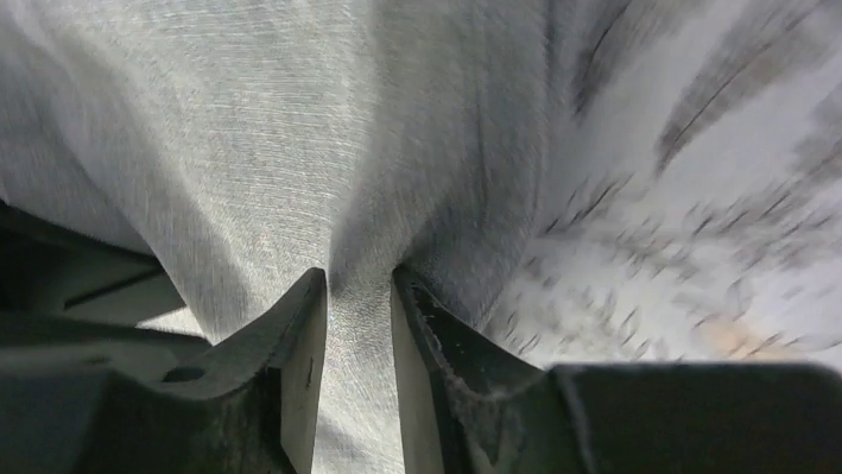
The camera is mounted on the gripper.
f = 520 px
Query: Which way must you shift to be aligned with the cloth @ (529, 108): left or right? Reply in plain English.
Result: It's right for the cloth @ (529, 108).
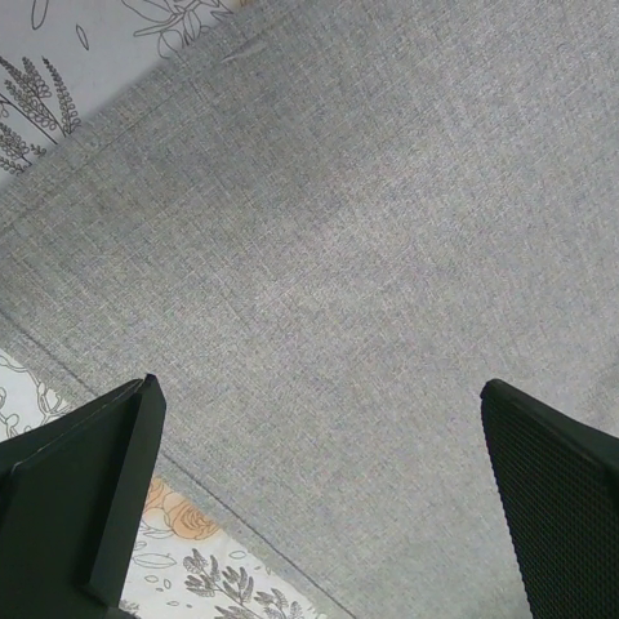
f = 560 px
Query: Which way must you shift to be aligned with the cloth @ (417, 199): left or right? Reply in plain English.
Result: It's right for the cloth @ (417, 199).
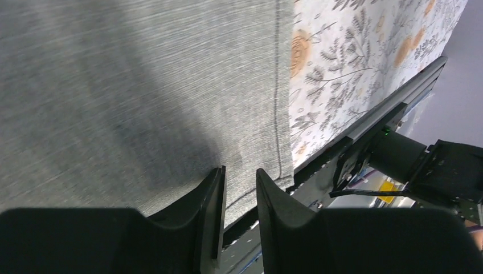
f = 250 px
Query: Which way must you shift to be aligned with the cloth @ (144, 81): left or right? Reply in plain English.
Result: It's left for the cloth @ (144, 81).
